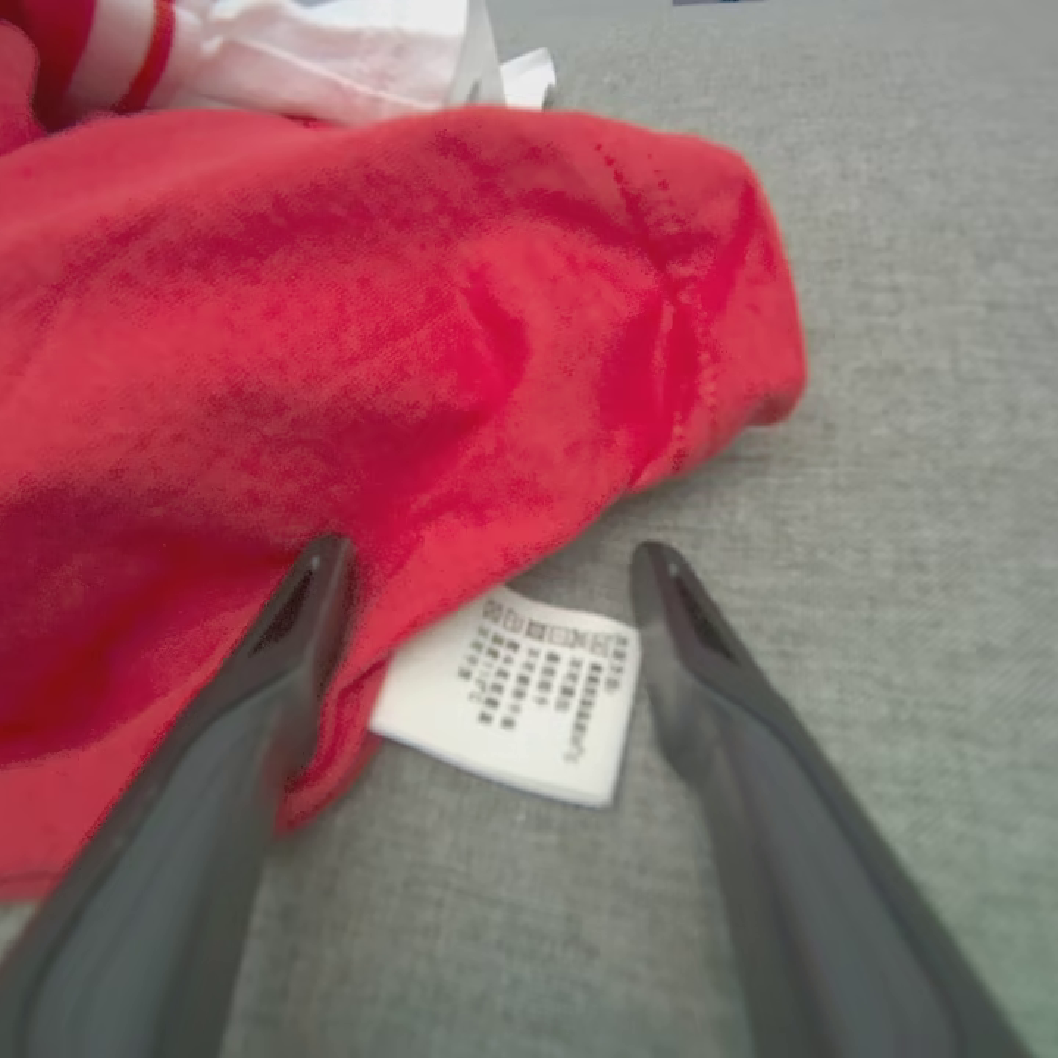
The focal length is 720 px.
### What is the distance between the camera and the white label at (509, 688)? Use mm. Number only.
90

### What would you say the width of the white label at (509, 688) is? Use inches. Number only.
1.2

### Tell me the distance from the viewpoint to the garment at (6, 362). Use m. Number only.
0.086

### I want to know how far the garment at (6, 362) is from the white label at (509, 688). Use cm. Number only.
7.4

